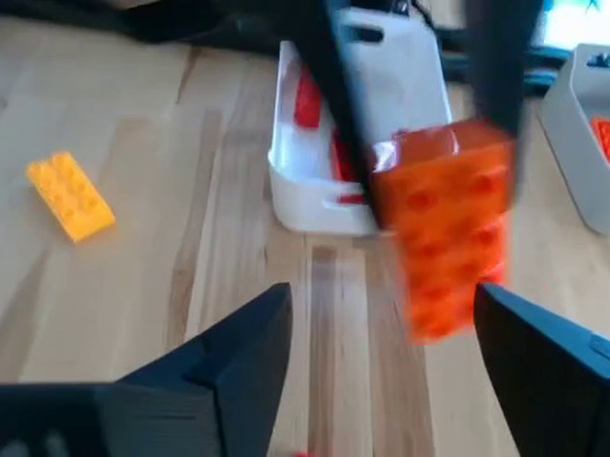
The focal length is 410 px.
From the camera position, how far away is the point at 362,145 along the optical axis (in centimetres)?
12.2

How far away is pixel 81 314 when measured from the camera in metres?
0.294

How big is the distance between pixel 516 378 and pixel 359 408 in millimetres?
222

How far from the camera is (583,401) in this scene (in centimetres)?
6.0

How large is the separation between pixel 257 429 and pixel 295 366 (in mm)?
220

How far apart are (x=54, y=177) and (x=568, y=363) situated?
34.6 cm

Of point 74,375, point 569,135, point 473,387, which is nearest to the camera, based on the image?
point 74,375

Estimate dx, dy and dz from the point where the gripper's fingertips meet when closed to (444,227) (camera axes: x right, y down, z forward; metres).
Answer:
(0.022, -0.019, 0.017)

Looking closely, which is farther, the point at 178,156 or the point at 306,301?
the point at 178,156

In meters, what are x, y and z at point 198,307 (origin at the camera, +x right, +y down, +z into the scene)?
(-0.075, 0.057, 0.304)

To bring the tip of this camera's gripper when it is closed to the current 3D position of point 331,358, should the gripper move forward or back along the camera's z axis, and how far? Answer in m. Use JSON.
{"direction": "forward", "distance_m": 0.188}

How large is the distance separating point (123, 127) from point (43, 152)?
63 millimetres

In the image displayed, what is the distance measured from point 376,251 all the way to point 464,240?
216 millimetres

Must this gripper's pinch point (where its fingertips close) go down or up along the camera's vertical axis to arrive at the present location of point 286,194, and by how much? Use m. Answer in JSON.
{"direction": "up", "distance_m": 0.043}

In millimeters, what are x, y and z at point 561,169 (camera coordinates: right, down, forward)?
(274, -64, 414)

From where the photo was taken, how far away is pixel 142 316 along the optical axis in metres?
0.297

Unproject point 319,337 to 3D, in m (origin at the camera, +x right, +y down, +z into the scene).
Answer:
(0.011, 0.080, 0.302)

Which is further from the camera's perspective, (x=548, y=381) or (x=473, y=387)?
(x=473, y=387)

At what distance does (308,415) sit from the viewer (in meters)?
0.276

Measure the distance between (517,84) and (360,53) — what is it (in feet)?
1.105

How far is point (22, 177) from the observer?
34.0cm

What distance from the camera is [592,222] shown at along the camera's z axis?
0.377 m

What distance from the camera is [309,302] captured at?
0.315m

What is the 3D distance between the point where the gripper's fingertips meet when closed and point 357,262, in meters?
0.230

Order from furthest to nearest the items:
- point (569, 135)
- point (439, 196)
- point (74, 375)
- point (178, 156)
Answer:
point (569, 135)
point (178, 156)
point (74, 375)
point (439, 196)

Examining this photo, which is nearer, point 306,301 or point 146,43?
point 306,301

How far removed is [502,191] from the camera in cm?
11.8
